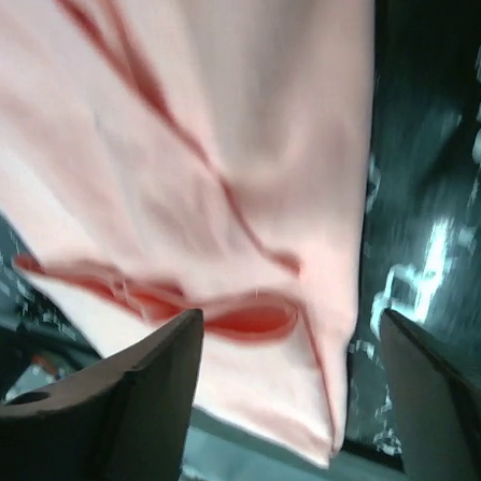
The lateral correction needed for the cloth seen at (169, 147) is to the left.
Looking down the gripper's axis, the fingertips are behind the cloth by five centimetres.
